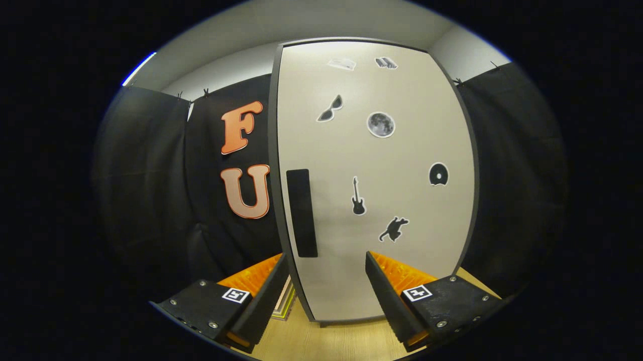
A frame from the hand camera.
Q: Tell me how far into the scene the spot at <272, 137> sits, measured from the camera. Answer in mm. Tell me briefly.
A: About 233 millimeters from the camera.
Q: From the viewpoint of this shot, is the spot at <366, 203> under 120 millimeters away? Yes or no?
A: no
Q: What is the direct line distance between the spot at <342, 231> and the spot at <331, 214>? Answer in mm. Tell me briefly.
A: Somewhere around 35 millimeters.
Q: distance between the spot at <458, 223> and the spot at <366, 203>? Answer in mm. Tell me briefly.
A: Roughly 190 millimeters.
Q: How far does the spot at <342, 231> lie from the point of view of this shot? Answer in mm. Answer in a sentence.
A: The depth is 239 millimeters.
